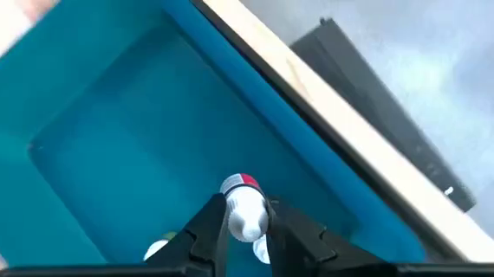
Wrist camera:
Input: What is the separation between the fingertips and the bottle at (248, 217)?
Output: 1.6 centimetres.
